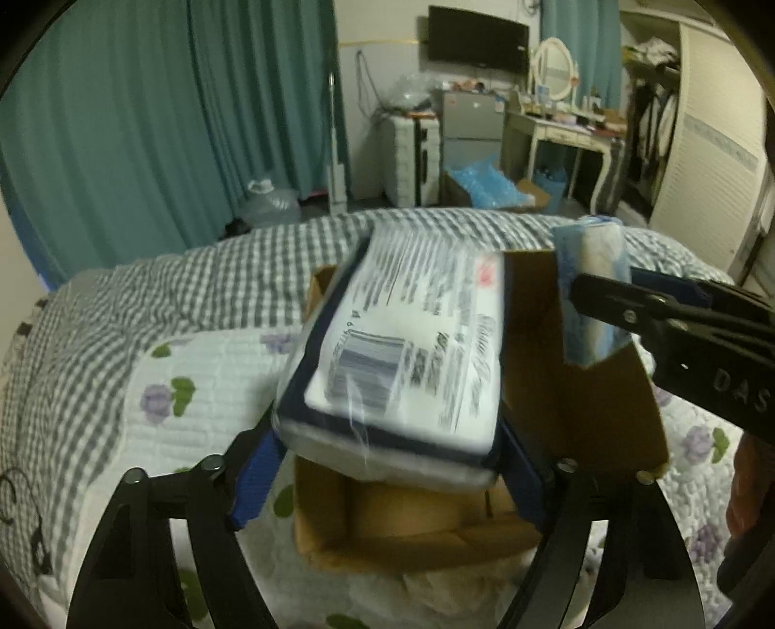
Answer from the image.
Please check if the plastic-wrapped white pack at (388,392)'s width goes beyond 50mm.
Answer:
Yes.
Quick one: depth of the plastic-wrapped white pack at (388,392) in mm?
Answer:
Around 96mm.
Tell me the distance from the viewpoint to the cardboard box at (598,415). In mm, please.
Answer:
Around 186mm.
